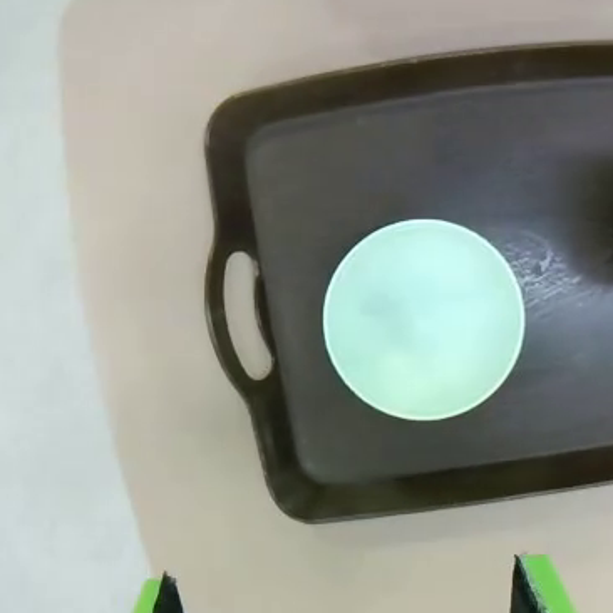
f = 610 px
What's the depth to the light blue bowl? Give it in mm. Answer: 376
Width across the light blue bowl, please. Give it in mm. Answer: 114
